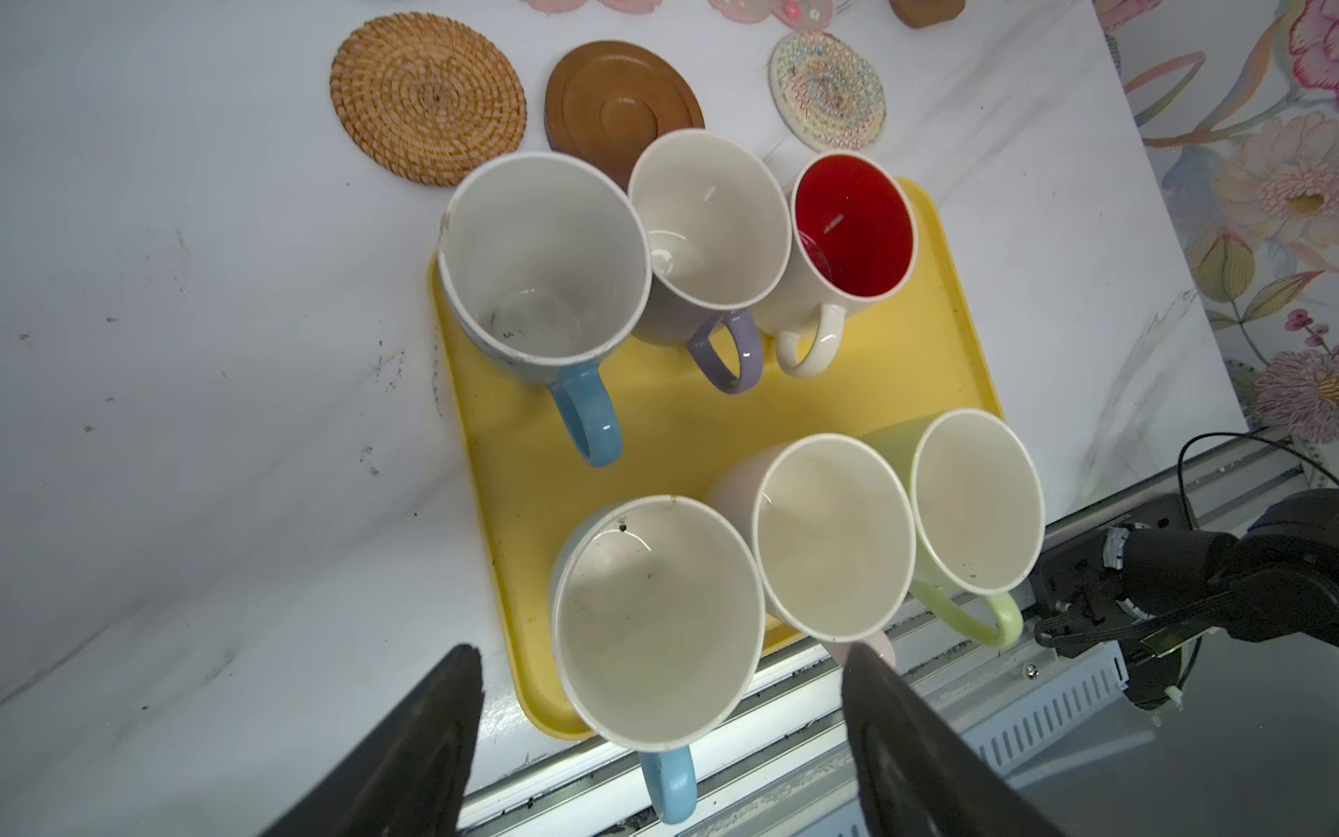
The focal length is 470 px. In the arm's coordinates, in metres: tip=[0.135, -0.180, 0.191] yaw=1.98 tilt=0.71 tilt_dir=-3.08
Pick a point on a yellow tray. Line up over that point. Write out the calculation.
Yellow tray: pixel (909, 367)
Where the gripper would land: (566, 570)
Gap right in the picture ~ 0.252 m
Gap up in the picture ~ 0.128 m
Picture right, in the arm's axes = (cos(yaw), sin(yaw)) = (cos(1.98), sin(1.98)) = (-0.398, 0.917)
Picture up, in the arm's axes = (-sin(yaw), cos(yaw)) = (-0.917, -0.398)
Move = gap right * picture right + gap up * picture up = 0.252 * (-0.398, 0.917) + 0.128 * (-0.917, -0.398) = (-0.218, 0.180) m
Target = tip + move = (0.135, -0.180) + (-0.218, 0.180) = (-0.083, 0.000) m
Distance to move = sqrt((-0.218)**2 + 0.180**2) = 0.283 m
Lined up before moving (within 0.02 m)? 0.283 >= 0.02, so no
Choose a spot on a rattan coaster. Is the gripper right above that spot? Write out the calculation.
Rattan coaster: pixel (425, 85)
Where the gripper would land: (566, 570)
Gap right in the picture ~ -0.094 m
Gap up in the picture ~ 0.266 m
Picture right, in the arm's axes = (cos(yaw), sin(yaw)) = (cos(1.98), sin(1.98)) = (-0.398, 0.917)
Picture up, in the arm's axes = (-sin(yaw), cos(yaw)) = (-0.917, -0.398)
Move = gap right * picture right + gap up * picture up = -0.094 * (-0.398, 0.917) + 0.266 * (-0.917, -0.398) = (-0.207, -0.192) m
Target = tip + move = (0.135, -0.180) + (-0.207, -0.192) = (-0.072, -0.372) m
Distance to move = sqrt((-0.207)**2 + (-0.192)**2) = 0.282 m
Lined up (within 0.02 m)? 0.282 >= 0.02, so no
